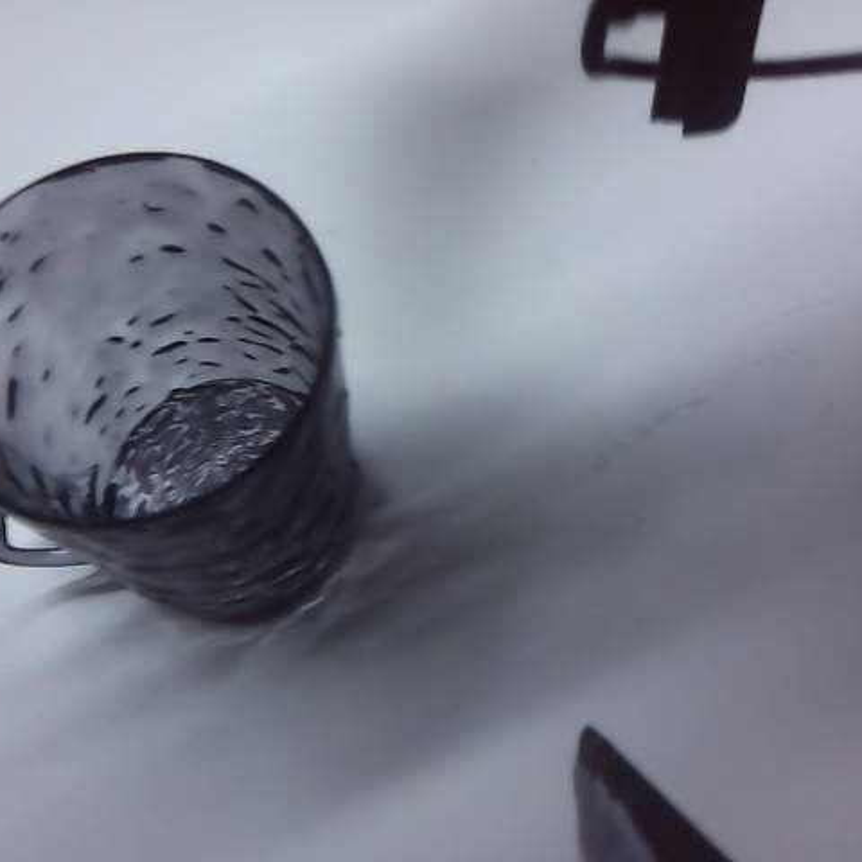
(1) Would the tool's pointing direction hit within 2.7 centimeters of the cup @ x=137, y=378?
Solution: nope
